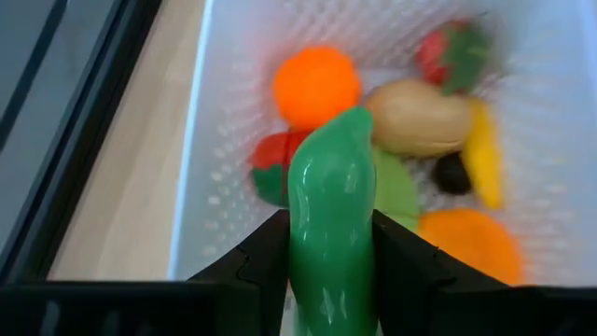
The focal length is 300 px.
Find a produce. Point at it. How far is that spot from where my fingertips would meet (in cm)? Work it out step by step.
Where the fingertips would meet: pixel (329, 223), depth: about 11.0 cm
Produce: pixel (422, 118), depth: about 15.2 cm
Ahead = object depth - fingertip depth = 15.2 - 11.0 = 4.2 cm
Right of the fingertips: about 5.1 cm
Down from the fingertips: about -4.6 cm
Total distance = sqrt(ahead^2 + right^2 + down^2) = sqrt(4.2^2 + 5.1^2 + (-4.6)^2) = 8.1 cm
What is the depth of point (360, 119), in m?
0.090
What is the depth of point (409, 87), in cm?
15.6
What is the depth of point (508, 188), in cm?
14.7
